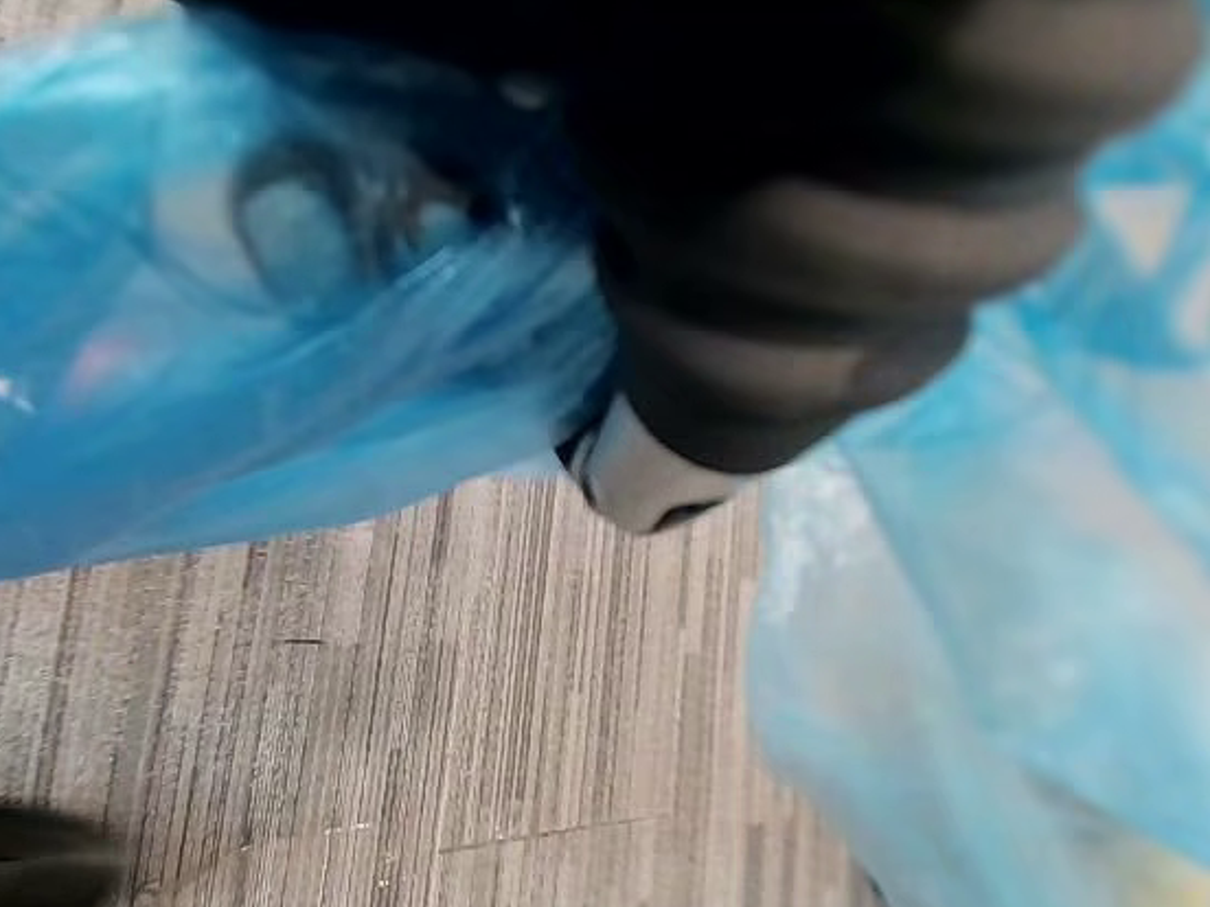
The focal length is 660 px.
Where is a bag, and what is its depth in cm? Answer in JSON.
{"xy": [143, 371], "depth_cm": 8.4}
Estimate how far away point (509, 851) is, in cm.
69.1
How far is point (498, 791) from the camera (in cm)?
68.8
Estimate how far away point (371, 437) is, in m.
0.097
